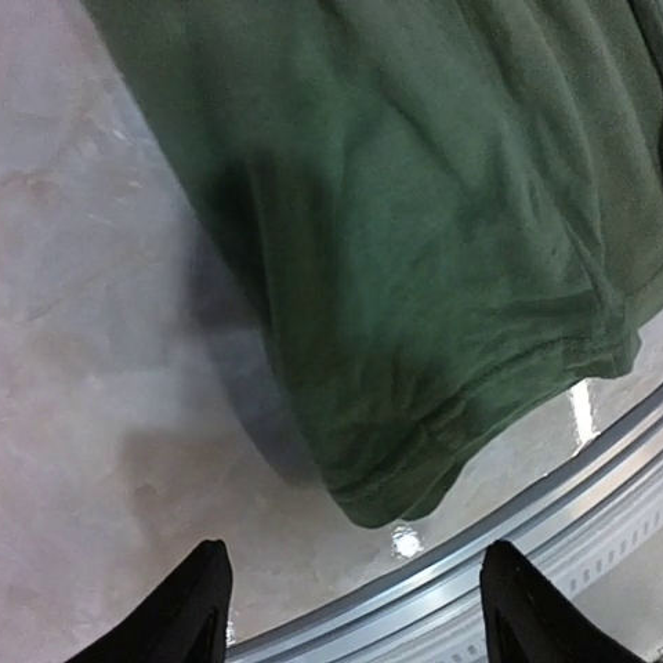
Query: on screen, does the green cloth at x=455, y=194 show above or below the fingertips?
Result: Above.
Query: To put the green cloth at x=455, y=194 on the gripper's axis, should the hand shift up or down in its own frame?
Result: Up.
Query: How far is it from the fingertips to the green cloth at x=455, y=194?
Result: 4.3 inches.
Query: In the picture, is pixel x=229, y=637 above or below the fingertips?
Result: Below.
